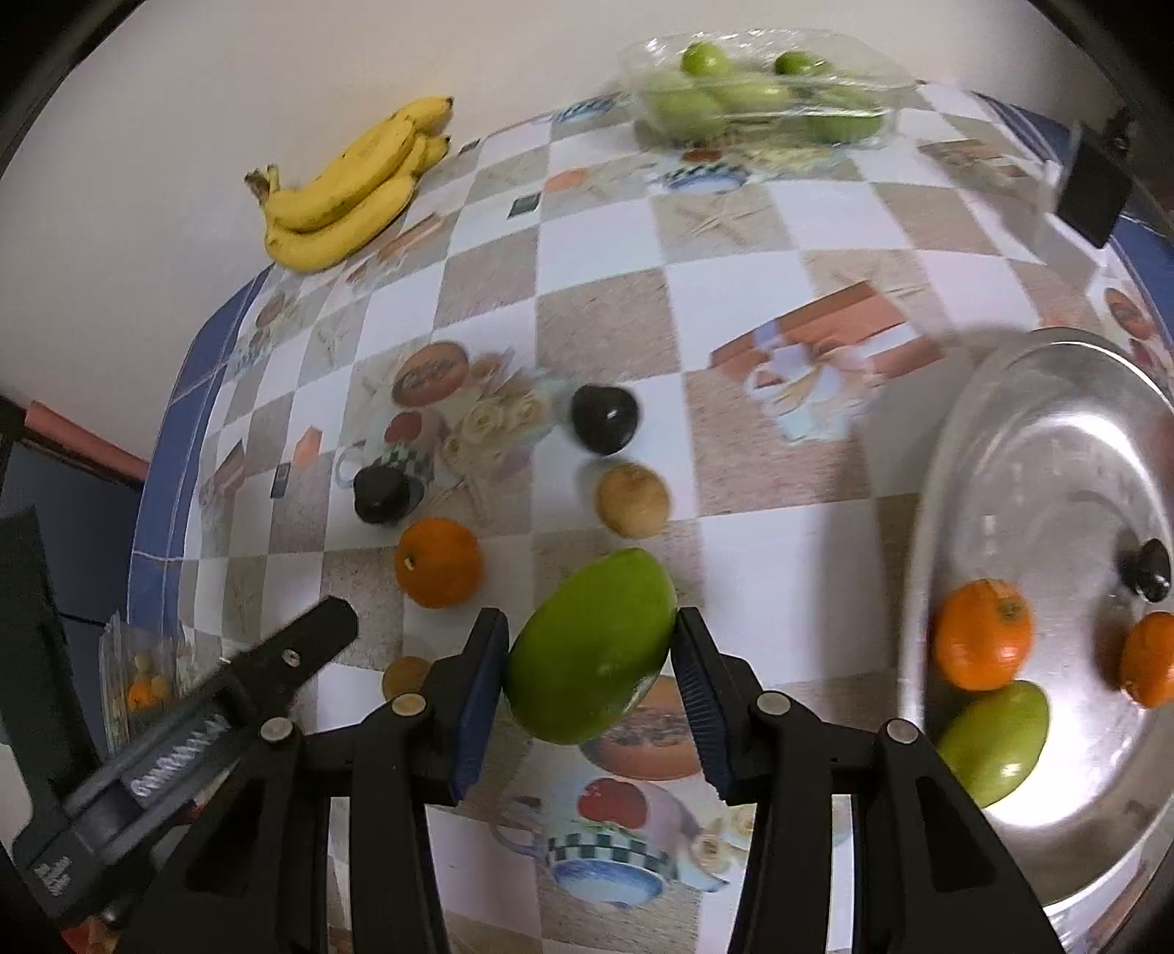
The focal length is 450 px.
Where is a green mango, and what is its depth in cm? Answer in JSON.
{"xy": [591, 646], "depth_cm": 10.1}
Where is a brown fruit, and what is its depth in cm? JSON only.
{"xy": [632, 500], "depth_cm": 14.8}
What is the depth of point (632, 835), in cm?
13.2
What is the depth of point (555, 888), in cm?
13.3
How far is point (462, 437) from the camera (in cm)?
20.6
